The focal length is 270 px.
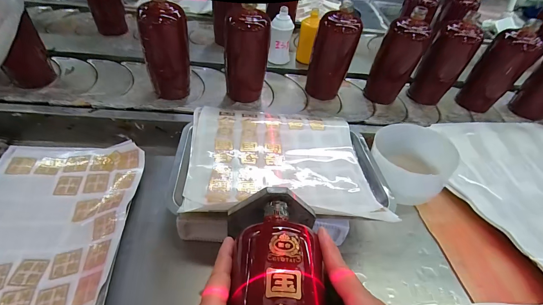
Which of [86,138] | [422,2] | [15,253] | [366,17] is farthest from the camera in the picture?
[366,17]

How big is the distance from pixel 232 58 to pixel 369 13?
92.5 centimetres

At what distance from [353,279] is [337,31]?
456 millimetres

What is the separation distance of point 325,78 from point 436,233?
35.3 centimetres

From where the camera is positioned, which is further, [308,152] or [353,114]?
[353,114]

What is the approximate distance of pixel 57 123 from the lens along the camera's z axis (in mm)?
468

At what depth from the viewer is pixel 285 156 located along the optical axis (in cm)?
43.3

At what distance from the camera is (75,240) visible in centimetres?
34.1

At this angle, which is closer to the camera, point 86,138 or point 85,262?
point 85,262

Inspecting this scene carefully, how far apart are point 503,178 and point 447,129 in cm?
12.3

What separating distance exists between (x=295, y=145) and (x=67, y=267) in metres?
0.348

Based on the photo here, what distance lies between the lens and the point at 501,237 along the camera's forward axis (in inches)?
15.68

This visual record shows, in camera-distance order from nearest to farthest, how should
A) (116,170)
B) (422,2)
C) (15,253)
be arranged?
(15,253) < (116,170) < (422,2)

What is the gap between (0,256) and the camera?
0.313m

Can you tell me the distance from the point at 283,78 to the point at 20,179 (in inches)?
20.50

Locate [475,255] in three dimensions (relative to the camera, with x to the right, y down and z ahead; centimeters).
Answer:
(29.1, 14.8, 39.5)

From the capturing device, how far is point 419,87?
25.42 inches

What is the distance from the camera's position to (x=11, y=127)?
47.9 cm

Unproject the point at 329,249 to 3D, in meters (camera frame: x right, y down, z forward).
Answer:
(0.051, 0.085, 0.239)

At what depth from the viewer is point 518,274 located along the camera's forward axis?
36.7 centimetres

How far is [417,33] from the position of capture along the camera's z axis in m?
0.535

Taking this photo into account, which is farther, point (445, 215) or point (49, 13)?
point (49, 13)

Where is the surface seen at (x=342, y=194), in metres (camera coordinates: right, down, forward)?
(0.099, 0.059, 0.386)
